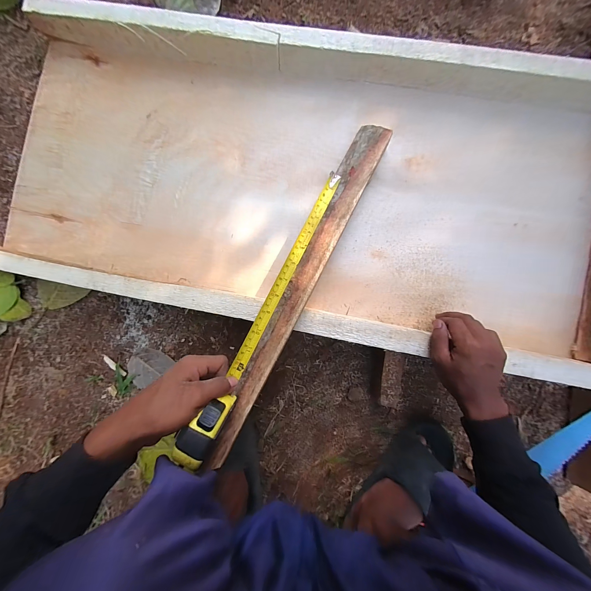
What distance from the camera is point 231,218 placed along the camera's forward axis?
1.599 feet

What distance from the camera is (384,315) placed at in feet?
1.511

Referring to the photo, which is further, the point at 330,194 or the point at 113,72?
the point at 113,72

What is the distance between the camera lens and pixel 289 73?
47.4 centimetres

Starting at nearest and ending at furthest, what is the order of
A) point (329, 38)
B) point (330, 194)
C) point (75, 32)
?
1. point (330, 194)
2. point (329, 38)
3. point (75, 32)

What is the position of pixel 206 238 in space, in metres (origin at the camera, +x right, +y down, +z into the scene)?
(-0.168, -0.108, 0.490)

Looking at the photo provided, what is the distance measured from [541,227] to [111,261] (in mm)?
780

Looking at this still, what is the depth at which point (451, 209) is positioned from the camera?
0.457 m

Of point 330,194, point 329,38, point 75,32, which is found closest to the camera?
point 330,194

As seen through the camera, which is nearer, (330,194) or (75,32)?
(330,194)

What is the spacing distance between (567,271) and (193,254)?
2.177 ft

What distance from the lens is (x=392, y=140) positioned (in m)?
0.472

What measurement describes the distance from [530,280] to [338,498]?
53.6 centimetres

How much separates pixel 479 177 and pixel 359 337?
1.173ft

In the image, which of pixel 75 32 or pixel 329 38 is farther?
pixel 75 32

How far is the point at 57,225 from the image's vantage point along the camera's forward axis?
0.503m

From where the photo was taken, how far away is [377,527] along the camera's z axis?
1.354 feet

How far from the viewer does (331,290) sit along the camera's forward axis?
47.1 cm

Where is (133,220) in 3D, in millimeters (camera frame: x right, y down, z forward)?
(-313, -144, 499)

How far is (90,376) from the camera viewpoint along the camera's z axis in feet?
1.697

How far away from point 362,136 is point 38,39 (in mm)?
683

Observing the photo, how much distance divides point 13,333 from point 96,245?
0.760 ft

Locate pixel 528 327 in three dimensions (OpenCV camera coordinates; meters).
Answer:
(0.397, 0.055, 0.441)
